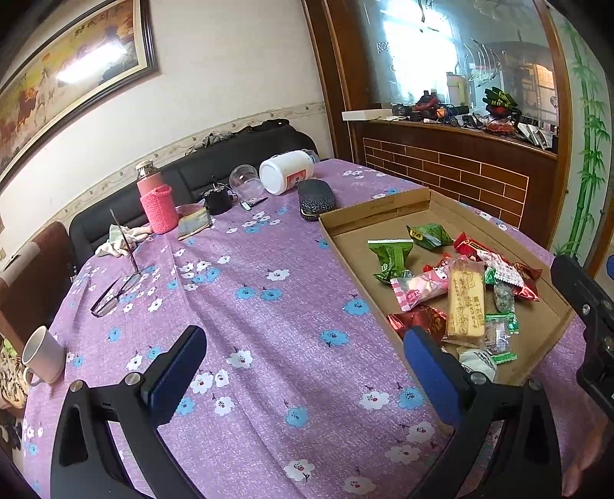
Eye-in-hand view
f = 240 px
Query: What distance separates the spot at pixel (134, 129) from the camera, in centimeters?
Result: Estimated at 111.8 cm.
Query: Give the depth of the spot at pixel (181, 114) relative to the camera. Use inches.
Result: The spot at pixel (181, 114) sits about 48.7 in away.
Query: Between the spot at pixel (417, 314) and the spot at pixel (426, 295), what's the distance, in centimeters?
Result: I get 3.9 cm.
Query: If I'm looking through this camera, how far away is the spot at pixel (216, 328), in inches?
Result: 9.4 in.
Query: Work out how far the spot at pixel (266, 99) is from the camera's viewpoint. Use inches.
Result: Estimated at 56.9 in.
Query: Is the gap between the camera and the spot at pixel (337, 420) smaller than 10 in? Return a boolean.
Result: True
